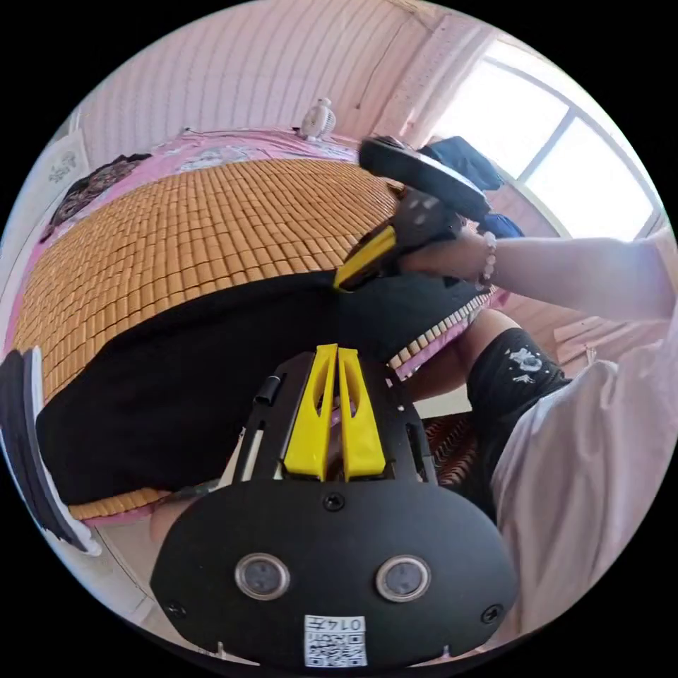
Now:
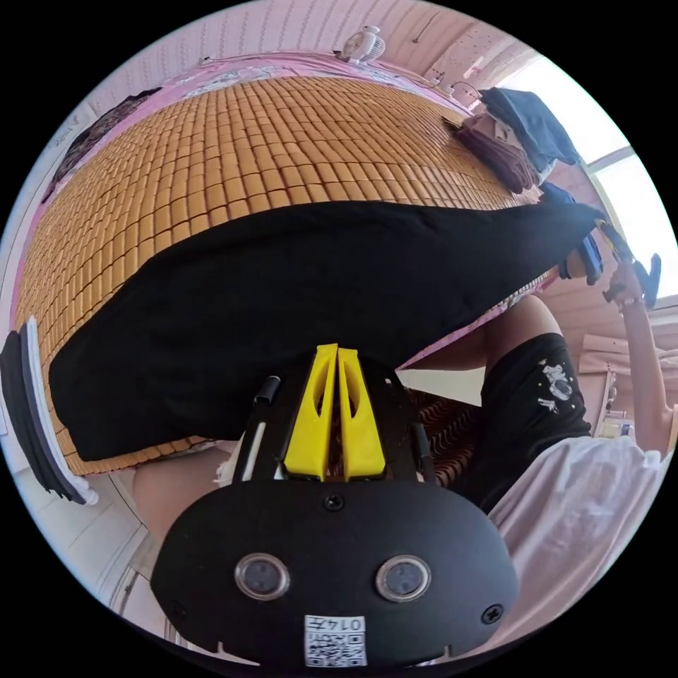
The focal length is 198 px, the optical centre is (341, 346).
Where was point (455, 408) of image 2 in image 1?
[450, 422]
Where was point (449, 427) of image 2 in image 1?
[447, 439]
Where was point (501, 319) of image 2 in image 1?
[466, 334]
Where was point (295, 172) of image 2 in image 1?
[291, 247]
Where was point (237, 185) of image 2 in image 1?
[249, 256]
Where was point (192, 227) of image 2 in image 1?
[218, 285]
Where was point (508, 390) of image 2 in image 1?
[487, 383]
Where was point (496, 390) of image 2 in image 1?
[476, 388]
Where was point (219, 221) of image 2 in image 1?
[240, 282]
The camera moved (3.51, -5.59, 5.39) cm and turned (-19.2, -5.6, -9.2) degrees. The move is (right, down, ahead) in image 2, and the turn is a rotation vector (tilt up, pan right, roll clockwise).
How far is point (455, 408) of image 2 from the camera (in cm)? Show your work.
Same point in image 1: (450, 422)
Lens distortion: too large to triangulate
Depth ≈ 37.2 cm
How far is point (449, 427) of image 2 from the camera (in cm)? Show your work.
Same point in image 1: (447, 439)
Lens distortion: too large to triangulate
Depth ≈ 32.8 cm
